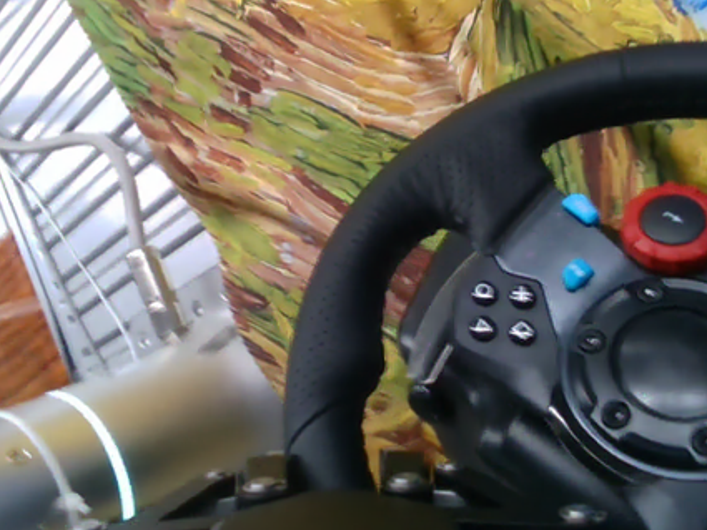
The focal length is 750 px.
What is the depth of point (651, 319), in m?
0.236
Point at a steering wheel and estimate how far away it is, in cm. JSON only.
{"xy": [652, 363], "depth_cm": 23.3}
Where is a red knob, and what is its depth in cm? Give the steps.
Position in the image: (674, 221)
Edge pixels: (665, 274), (681, 184)
Apparent size = √((681 − 665)² + (274 − 184)²) = 91 px
True size ≈ 2.9 cm
Distance from the camera = focal length × true size / apparent size = 750 × 2.9 / 91 = 23.9 cm
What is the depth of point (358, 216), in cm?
29.5
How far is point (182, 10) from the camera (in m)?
0.594
